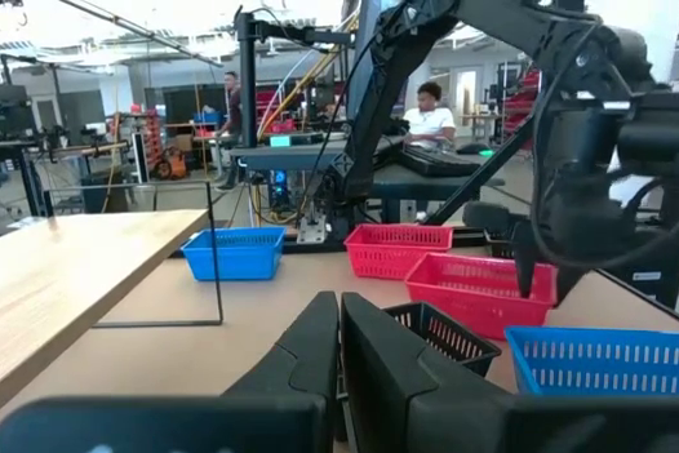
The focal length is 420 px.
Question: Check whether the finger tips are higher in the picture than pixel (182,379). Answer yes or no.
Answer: Yes

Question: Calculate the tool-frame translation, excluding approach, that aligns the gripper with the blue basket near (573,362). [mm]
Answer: 239 mm right, 182 mm down

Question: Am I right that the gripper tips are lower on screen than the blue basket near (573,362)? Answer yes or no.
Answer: No

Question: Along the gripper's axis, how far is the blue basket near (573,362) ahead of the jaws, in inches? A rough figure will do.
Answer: 9 in

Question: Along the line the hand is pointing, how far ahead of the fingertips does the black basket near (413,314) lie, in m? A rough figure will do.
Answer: 0.29 m

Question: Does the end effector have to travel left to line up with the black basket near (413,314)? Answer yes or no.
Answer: No

